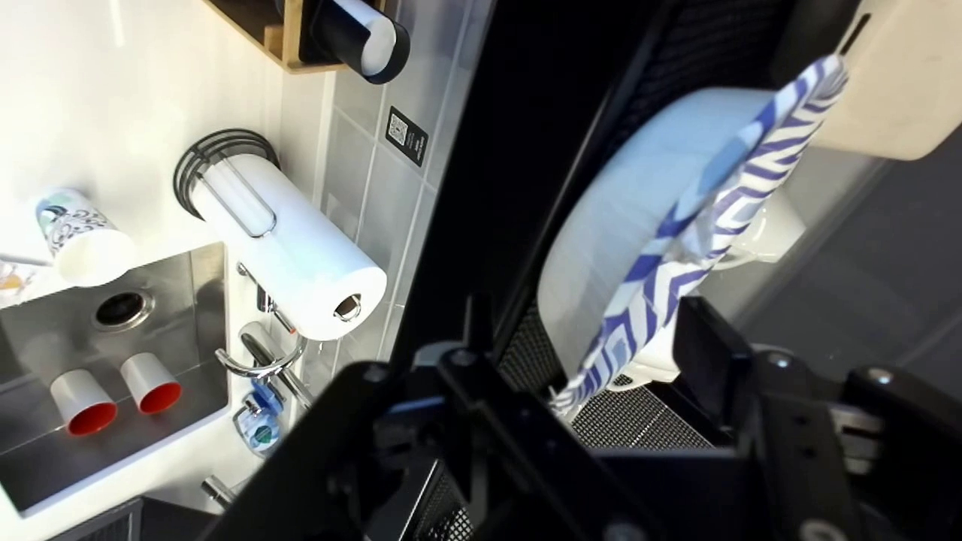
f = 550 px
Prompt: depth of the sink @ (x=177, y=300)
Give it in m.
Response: 1.24 m

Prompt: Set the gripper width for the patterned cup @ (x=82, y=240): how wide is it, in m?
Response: 0.08 m

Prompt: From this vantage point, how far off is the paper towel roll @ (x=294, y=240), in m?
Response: 0.74 m

